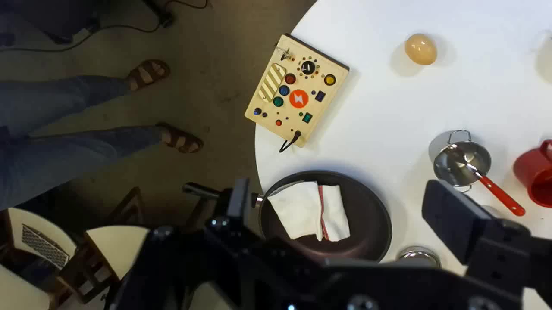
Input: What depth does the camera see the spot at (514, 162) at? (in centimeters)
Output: 63.5 cm
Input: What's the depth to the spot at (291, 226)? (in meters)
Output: 0.852 m
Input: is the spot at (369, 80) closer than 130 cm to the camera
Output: yes
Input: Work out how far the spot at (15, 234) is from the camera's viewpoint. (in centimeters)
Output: 143.3 cm
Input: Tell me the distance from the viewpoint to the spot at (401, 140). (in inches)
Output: 26.5 in
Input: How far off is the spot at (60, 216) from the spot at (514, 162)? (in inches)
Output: 102.4 in
